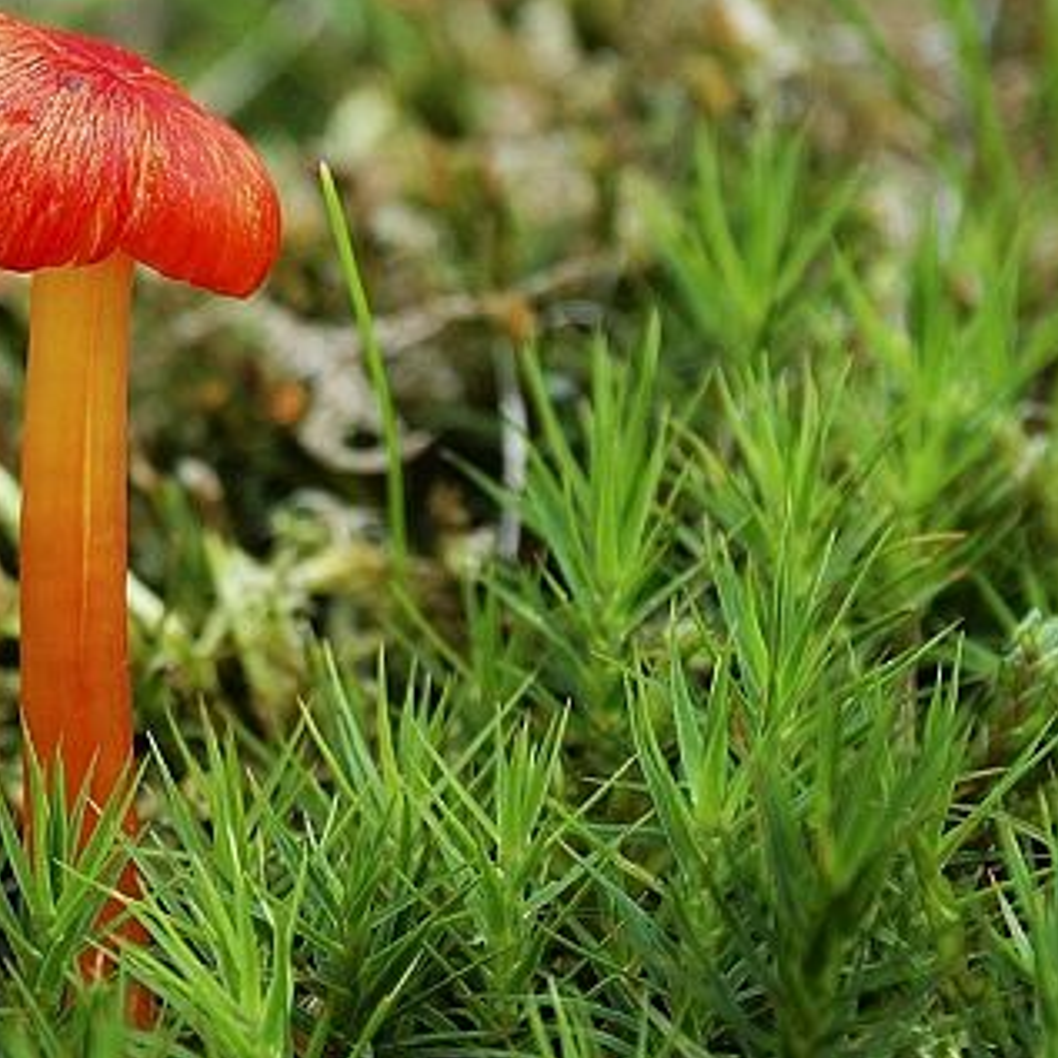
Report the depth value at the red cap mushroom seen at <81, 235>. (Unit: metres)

Roughly 0.153 metres from the viewpoint.

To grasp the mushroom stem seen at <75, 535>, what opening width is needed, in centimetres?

Somewhere near 0.5 centimetres.

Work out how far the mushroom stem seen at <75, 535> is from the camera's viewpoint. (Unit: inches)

About 6.5 inches from the camera.

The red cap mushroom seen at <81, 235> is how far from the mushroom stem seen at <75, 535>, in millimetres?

Around 19 millimetres, point to point.

